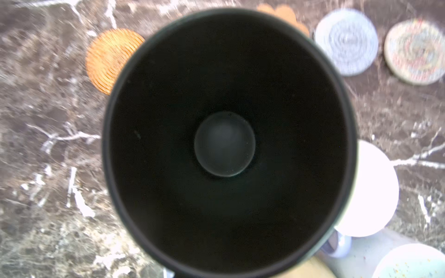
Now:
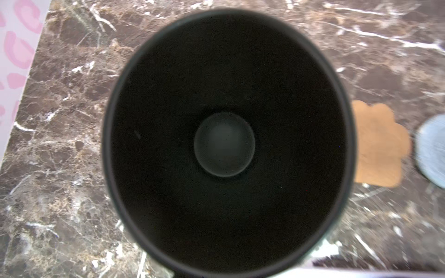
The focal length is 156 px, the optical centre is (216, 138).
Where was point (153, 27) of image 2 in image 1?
out of view
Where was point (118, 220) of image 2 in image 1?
[44, 144]
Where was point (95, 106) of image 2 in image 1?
[4, 39]
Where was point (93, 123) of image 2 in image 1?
[4, 56]
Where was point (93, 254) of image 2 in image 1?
[22, 179]
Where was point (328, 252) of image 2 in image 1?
hidden
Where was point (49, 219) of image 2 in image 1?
out of view
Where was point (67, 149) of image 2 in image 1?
out of view
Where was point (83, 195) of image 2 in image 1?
[4, 127]
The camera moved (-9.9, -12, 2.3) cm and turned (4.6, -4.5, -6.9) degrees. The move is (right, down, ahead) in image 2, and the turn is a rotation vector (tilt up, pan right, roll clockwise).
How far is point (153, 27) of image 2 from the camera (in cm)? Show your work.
Same point in image 1: out of view, so can't triangulate
Estimated depth ≈ 29.9 cm
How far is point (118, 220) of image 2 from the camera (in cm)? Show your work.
Same point in image 1: (44, 144)
Lens distortion: small, but non-square pixels can throw off triangulation
Estimated depth ≈ 24.0 cm
